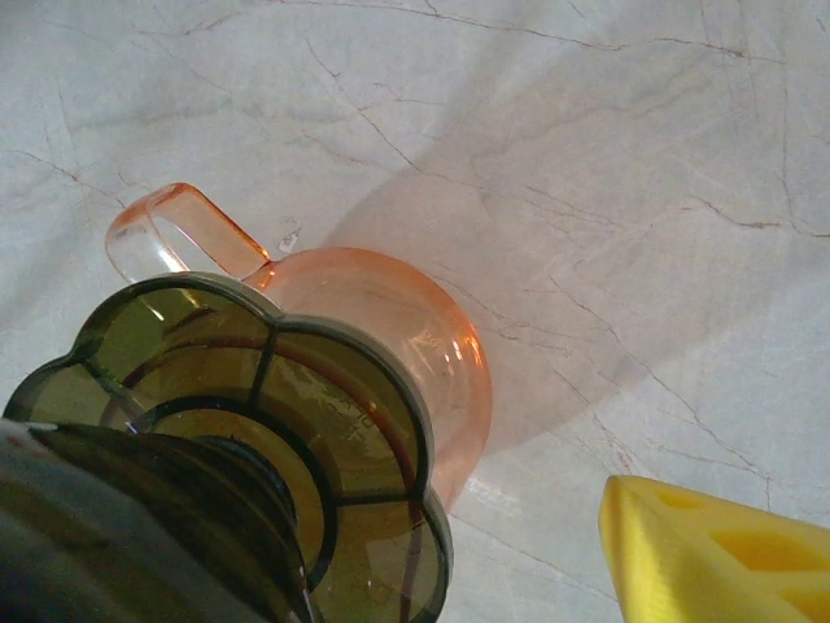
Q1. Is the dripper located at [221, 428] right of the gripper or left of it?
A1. left

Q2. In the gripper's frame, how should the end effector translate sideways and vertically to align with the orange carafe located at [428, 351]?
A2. 0.005 metres to the right, then 0.021 metres down

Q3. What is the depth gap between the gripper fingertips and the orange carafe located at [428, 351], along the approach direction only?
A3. roughly 0.092 metres

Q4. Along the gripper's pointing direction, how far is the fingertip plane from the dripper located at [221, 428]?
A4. roughly 0.011 metres

